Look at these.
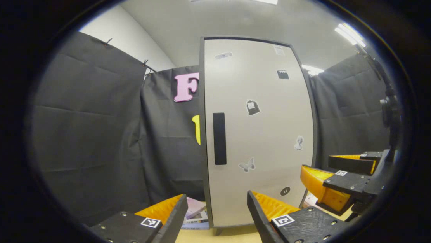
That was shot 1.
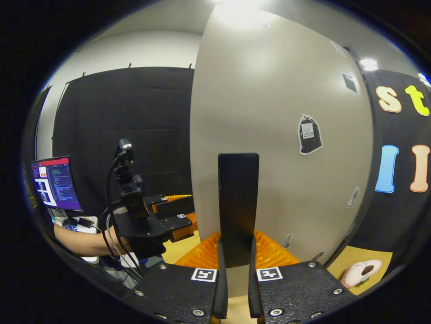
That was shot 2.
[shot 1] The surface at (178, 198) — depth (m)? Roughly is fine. 0.11
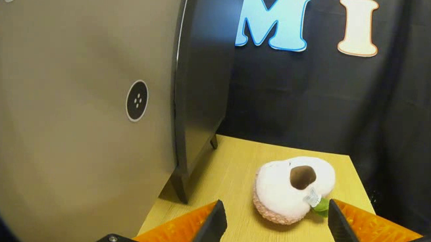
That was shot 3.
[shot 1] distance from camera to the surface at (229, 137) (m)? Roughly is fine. 0.33
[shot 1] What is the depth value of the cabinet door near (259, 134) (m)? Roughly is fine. 0.33
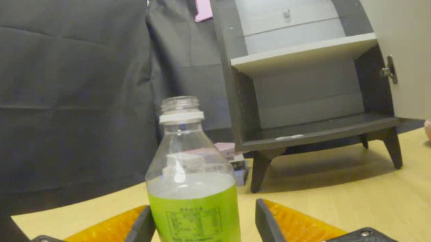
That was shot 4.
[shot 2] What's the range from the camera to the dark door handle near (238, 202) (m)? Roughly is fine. 0.12
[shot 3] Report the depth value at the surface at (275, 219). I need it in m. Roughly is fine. 0.35
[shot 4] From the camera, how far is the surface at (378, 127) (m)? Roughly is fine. 0.36
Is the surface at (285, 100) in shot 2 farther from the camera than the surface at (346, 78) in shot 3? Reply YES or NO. NO
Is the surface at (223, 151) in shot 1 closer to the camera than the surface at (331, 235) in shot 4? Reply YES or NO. NO
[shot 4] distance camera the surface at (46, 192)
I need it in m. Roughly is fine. 0.69
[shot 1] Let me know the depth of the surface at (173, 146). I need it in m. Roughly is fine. 0.94
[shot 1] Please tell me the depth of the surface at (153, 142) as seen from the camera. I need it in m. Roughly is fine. 0.94
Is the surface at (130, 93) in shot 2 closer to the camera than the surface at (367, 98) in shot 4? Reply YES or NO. NO
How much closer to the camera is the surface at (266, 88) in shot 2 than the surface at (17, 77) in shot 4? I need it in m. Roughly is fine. 0.49
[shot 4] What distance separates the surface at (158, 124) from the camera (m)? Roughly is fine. 1.20
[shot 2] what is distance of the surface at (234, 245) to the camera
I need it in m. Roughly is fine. 0.12
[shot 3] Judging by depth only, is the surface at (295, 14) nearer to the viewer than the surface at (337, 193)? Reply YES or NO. NO
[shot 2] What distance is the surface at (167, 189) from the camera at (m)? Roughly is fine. 0.91
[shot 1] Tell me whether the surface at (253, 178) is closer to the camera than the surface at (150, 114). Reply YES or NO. YES
